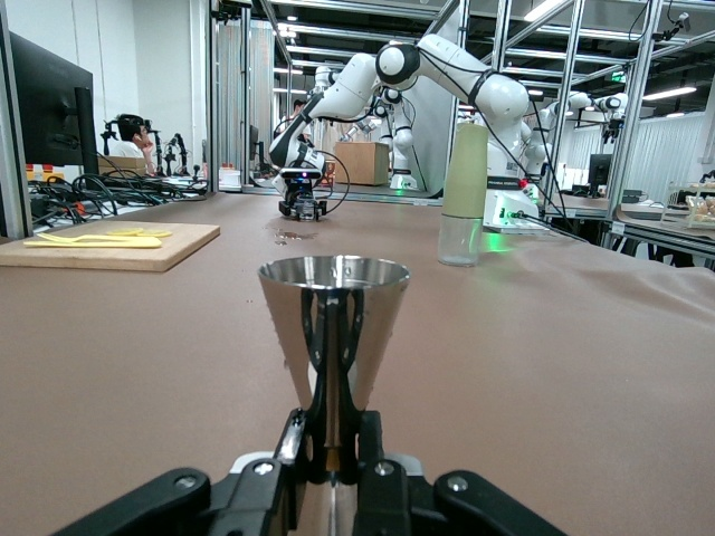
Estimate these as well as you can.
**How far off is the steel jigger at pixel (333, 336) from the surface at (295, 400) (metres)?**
0.189

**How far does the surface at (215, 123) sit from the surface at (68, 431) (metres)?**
1.729

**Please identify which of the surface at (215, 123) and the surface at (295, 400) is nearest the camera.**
surface at (295, 400)

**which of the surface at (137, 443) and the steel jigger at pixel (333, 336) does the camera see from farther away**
surface at (137, 443)

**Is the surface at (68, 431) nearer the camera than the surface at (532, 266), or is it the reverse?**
surface at (68, 431)

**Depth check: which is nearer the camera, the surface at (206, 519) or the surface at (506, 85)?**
surface at (206, 519)

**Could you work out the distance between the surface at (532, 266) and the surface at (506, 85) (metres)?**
0.570

